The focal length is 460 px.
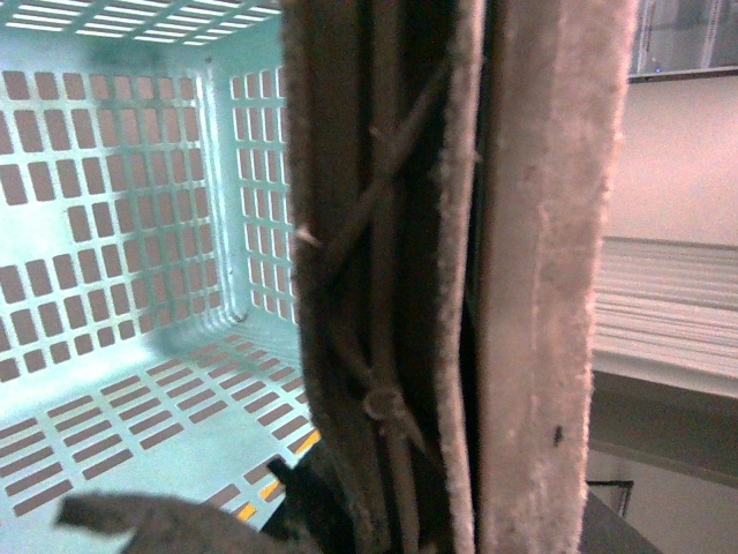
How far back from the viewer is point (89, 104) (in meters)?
0.264

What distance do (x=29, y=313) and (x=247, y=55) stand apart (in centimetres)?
20.4

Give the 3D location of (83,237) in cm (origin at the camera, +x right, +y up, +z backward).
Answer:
(-17.6, 2.9, -28.2)

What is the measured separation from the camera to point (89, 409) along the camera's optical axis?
28.3 cm

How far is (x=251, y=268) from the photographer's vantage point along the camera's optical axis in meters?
0.356

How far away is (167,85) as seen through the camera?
0.944ft

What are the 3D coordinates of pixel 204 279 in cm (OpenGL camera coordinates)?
(-12.3, 0.3, -34.5)

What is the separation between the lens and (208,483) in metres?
0.235

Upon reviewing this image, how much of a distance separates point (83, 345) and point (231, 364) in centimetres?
9.5

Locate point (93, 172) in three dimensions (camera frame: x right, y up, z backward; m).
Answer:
(-0.165, 0.067, -0.275)

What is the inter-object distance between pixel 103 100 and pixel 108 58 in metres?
0.024

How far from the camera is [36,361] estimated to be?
0.927ft

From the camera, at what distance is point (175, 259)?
1.069ft

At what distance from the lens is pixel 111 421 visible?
0.274 metres

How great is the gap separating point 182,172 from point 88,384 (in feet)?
0.506

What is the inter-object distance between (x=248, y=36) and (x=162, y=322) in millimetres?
201

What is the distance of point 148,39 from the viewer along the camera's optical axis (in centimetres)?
26.6

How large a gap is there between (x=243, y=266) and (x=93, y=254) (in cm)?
10.2
